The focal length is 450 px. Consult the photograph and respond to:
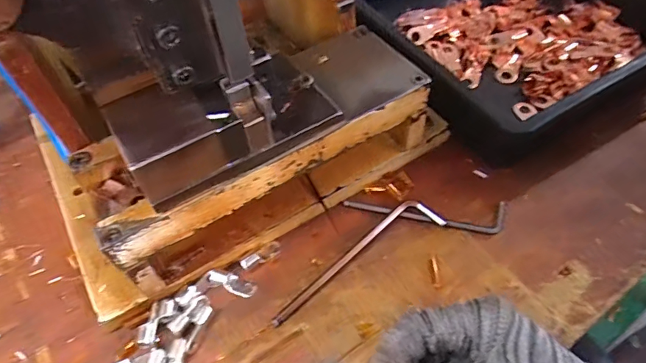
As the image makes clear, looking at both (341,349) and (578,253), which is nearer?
(341,349)

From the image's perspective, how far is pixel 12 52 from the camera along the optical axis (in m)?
0.249

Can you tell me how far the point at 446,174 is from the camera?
0.379 metres

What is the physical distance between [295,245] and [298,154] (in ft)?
0.272

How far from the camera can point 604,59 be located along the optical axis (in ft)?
1.420

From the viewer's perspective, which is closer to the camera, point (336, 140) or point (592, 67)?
point (336, 140)

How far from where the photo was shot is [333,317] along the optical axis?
304 millimetres

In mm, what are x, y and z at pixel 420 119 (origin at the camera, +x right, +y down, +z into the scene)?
(76, -48, 350)

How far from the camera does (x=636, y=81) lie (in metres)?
0.441

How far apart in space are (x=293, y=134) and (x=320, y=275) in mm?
106

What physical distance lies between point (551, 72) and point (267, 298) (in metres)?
0.330

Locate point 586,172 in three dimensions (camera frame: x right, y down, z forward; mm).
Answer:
(217, -8, 371)

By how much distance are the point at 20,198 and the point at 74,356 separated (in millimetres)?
160

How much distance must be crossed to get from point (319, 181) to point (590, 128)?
24.1 cm

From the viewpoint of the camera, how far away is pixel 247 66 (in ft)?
0.747

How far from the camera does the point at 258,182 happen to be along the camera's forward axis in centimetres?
28.9

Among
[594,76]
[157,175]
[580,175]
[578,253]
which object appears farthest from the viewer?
[594,76]

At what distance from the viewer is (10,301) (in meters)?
0.328

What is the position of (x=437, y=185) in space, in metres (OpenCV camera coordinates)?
(0.094, 0.003, 0.372)

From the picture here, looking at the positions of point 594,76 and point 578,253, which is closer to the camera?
point 578,253

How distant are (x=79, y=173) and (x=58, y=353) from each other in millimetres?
123

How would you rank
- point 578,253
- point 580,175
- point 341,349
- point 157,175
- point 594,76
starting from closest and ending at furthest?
point 157,175 < point 341,349 < point 578,253 < point 580,175 < point 594,76

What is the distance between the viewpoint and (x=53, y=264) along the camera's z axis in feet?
1.122
